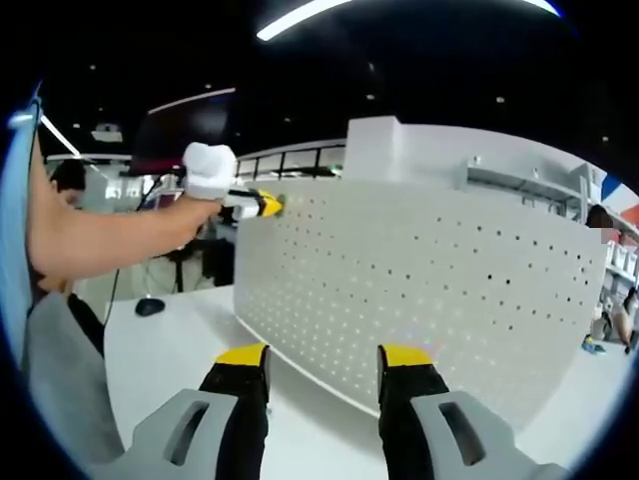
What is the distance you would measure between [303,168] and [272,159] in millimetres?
998

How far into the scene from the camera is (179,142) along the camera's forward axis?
62.5 cm

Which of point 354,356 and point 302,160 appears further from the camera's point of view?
point 302,160

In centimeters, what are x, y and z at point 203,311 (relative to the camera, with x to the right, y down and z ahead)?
(-34.9, 18.6, 52.9)

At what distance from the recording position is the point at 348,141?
2.797 m

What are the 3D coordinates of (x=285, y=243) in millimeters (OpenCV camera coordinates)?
(-71, -8, 392)

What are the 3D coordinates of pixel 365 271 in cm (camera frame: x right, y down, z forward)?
(6.0, 3.3, 29.0)

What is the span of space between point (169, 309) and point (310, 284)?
0.459 metres

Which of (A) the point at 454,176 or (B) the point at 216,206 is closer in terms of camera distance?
(B) the point at 216,206

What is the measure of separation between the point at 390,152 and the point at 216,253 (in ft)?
8.673

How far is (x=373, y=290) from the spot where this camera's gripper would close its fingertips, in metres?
0.166

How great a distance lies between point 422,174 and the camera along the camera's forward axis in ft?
7.885

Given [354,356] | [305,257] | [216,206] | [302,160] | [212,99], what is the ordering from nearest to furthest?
1. [216,206]
2. [354,356]
3. [305,257]
4. [212,99]
5. [302,160]

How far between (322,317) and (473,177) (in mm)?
2364

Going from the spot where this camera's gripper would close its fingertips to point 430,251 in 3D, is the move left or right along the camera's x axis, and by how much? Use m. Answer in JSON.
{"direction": "right", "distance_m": 0.119}

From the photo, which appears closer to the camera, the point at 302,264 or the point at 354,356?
the point at 354,356

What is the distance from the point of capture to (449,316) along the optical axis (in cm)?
21.7

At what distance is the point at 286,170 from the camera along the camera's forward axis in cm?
456.4

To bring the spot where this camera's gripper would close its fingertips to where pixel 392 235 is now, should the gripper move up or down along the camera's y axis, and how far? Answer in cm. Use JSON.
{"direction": "up", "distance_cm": 7.1}

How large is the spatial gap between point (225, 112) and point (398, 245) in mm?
753

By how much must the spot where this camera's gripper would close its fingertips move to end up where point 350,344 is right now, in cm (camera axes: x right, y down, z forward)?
(3.3, 9.7, 18.1)

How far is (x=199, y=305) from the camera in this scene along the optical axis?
557mm

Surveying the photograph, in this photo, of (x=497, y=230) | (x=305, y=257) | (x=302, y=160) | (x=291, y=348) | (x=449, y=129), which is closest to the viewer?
(x=497, y=230)

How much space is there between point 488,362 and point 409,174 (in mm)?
2752

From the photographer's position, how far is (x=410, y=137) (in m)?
2.442

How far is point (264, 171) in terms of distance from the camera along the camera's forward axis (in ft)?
15.748

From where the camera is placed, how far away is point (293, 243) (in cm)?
37.9
